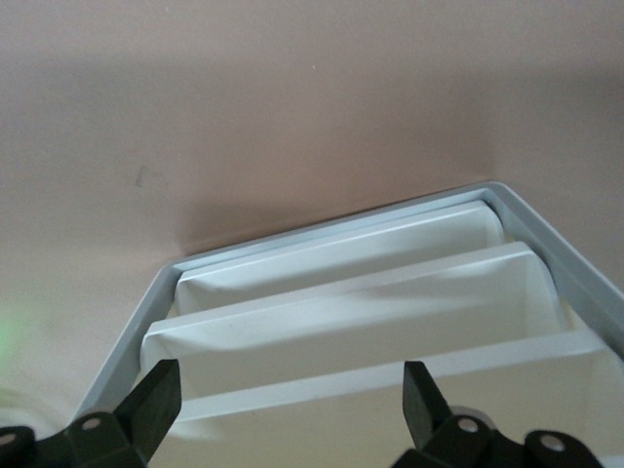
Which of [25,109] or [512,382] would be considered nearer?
[512,382]

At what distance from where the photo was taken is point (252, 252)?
0.31m

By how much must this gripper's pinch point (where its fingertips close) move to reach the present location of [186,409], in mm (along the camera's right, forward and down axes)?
(-56, 29, 26)

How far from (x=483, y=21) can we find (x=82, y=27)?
0.25 metres

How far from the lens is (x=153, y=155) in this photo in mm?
284

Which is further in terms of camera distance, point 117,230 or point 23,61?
point 117,230

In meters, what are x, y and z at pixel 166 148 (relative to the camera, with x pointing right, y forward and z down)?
(-0.111, 0.281, -0.067)

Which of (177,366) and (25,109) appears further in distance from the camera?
(25,109)

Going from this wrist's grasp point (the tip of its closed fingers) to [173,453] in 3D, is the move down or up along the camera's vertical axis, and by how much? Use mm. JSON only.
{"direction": "down", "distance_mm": 57}

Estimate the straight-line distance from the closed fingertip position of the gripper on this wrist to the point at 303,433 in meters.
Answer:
0.05

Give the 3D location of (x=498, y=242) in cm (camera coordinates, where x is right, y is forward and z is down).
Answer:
(12.9, 26.5, 0.3)

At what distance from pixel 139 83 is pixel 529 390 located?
0.29 m

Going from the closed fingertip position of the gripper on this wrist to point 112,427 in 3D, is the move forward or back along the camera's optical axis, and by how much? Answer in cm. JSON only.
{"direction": "back", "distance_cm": 6.0}

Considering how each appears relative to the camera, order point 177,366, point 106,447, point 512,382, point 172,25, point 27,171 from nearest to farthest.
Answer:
1. point 106,447
2. point 177,366
3. point 512,382
4. point 172,25
5. point 27,171

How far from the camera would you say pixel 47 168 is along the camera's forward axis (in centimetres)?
29.3

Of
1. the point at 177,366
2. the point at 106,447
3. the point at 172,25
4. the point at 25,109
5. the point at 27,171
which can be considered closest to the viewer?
the point at 106,447

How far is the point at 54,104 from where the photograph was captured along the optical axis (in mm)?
266

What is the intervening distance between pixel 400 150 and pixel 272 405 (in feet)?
0.63

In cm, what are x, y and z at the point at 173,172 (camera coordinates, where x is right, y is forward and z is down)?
(-11.0, 29.1, -5.1)

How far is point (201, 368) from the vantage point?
0.27 m

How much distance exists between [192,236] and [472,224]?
8.87 inches

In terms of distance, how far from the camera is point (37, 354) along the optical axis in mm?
415

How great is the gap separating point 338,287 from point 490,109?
16.0 centimetres

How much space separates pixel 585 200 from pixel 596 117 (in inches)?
2.59

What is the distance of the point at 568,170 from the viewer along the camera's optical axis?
27.9 centimetres

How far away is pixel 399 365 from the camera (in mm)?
179

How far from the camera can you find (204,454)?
207 mm
